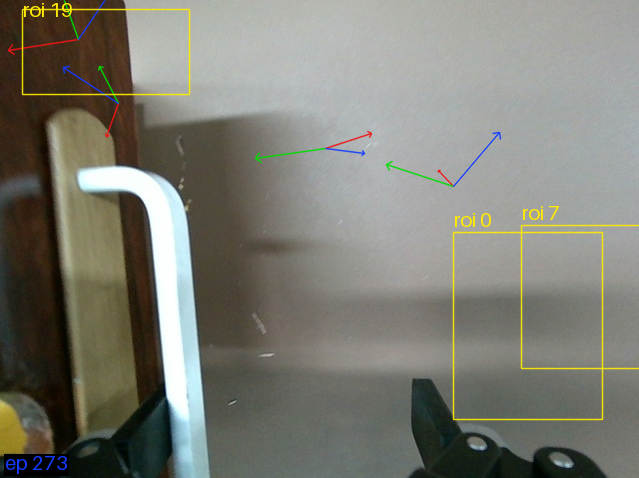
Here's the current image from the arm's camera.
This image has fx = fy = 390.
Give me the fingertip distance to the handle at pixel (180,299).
6.9 cm
